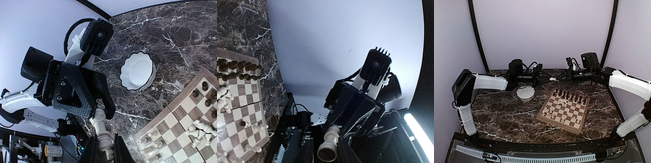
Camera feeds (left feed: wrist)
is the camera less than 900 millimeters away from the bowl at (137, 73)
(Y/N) Y
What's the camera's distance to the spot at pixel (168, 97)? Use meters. 0.301 meters, roughly.
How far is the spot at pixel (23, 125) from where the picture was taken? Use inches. 24.5 inches, roughly.
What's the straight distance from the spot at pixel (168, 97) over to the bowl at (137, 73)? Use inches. Estimated: 5.8 inches.
